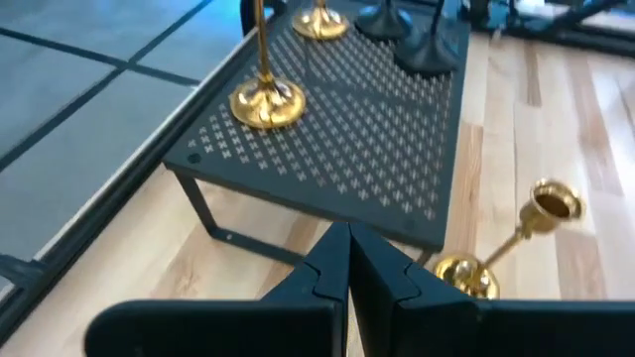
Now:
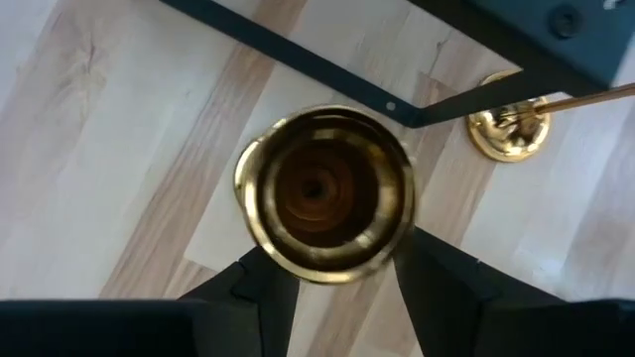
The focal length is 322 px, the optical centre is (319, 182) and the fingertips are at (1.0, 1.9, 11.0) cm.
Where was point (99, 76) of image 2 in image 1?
[194, 290]
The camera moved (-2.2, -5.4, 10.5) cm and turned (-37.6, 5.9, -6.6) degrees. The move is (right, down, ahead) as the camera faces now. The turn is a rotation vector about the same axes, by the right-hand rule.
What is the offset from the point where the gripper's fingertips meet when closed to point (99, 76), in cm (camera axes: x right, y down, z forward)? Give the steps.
Match in image 1: (194, 290)
Lens distortion: small
Without the rotation = (194, 290) rotated by (37.6, -5.9, 6.6) degrees = (151, 52)
Parallax in x = 151 − 99 = 52 px
Pixels from centre = 151 − 319 = -168 px
Depth = (focal length × move right − pixels from centre × move ahead) ÷ parallax = (322 × (-2.2) − (-168) × 10.5) ÷ 52 = (-708.4 − (-1764)) ÷ 52 = 1055.6 ÷ 52 = 20.3 cm
Right of the camera ≈ -14.1 cm
Down from the camera ≈ -6.7 cm
Offset = (right, down, depth) − fingertips = (-14.1, -6.7, 20.3) − (1.0, 1.9, 11.0) = (-15.1, -8.6, 9.3) cm
Between the fingers? no
